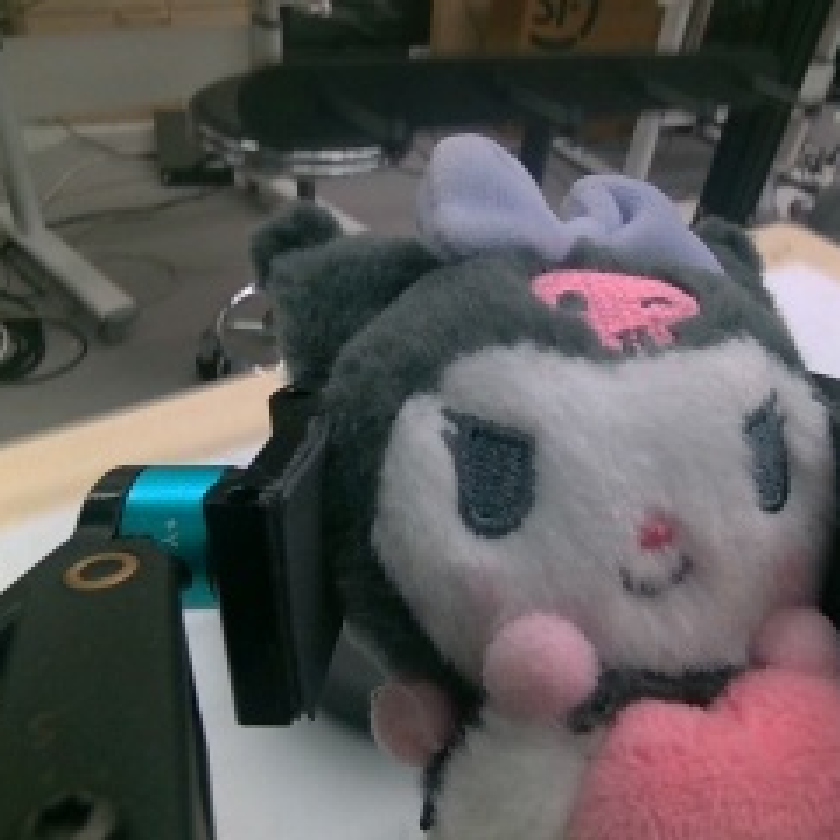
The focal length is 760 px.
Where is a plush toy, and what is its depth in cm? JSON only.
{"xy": [579, 463], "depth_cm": 7.8}
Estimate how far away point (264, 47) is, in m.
1.676
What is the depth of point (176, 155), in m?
1.980
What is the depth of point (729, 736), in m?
0.066
